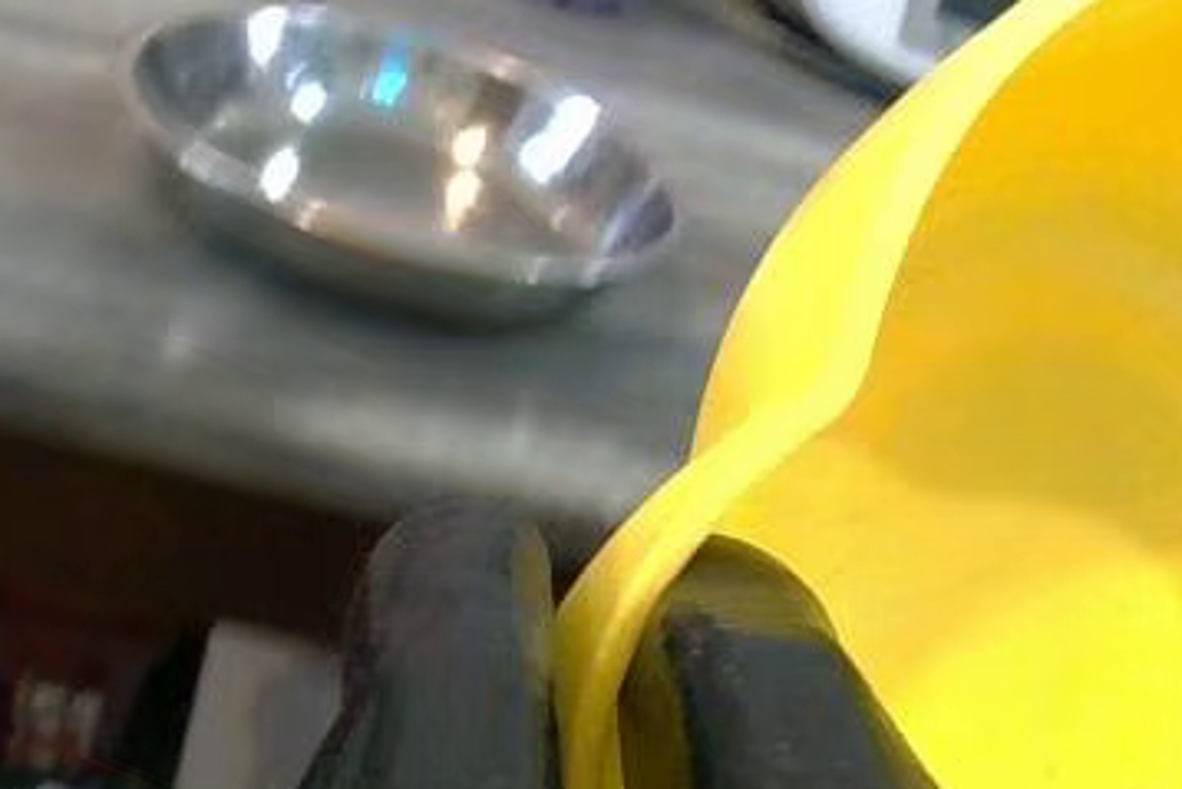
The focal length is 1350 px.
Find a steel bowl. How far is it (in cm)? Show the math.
Location: (414, 173)
Edges: (130, 96), (669, 240)
Size in pixels = √((669 − 130)² + (240 − 96)²) = 558 px
Actual size ≈ 15.2 cm
Distance = focal length × actual size / size in pixels = 1350 × 15.2 / 558 = 36.8 cm
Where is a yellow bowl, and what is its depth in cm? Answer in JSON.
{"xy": [1127, 387], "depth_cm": 15.2}
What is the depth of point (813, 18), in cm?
66.3
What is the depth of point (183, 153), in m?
0.337
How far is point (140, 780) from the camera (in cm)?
106.9
